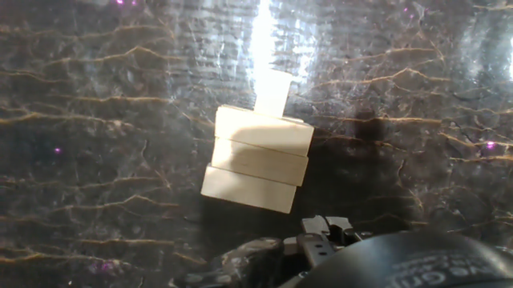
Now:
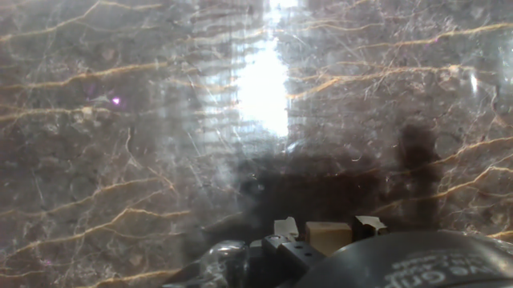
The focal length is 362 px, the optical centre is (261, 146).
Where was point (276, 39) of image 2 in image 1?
out of view
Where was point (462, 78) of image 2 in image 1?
out of view
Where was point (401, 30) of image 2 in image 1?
out of view
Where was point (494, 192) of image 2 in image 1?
[405, 87]
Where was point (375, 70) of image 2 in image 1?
out of view
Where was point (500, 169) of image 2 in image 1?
[414, 71]
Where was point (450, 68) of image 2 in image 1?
out of view
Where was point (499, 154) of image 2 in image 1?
[416, 60]
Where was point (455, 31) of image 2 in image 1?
out of view
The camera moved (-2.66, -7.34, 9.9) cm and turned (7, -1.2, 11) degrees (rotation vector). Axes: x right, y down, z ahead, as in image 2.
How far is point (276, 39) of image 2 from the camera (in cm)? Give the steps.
Same point in image 1: out of view, so can't triangulate
Depth ≈ 25.4 cm
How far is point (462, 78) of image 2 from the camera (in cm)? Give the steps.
Same point in image 1: out of view, so can't triangulate
Depth ≈ 25.4 cm
